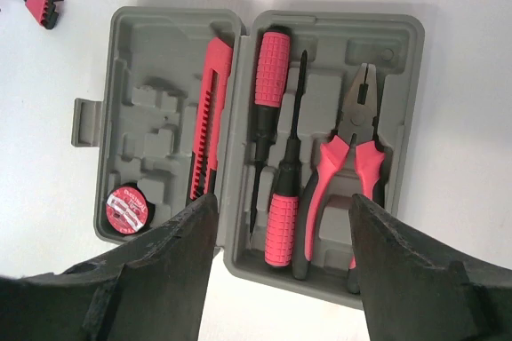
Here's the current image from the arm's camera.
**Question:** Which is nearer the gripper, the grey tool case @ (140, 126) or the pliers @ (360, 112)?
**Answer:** The pliers

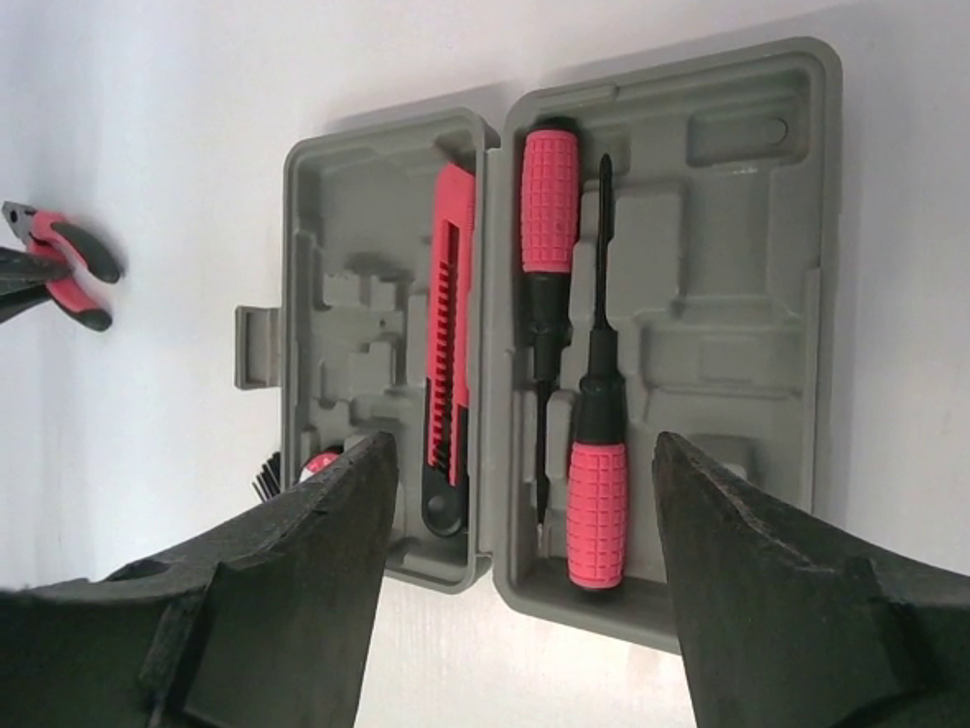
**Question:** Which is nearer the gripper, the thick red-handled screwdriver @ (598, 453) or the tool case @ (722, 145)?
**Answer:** The thick red-handled screwdriver

